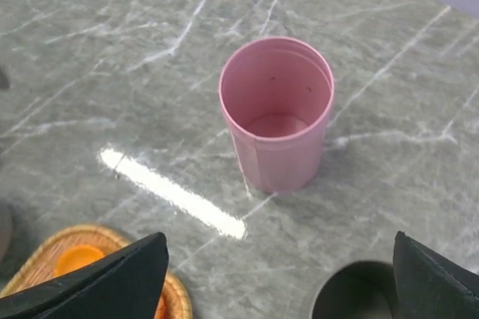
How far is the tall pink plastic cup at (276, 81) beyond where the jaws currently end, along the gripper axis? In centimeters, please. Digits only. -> 29.3
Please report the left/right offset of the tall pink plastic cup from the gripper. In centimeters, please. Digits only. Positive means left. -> +1.4
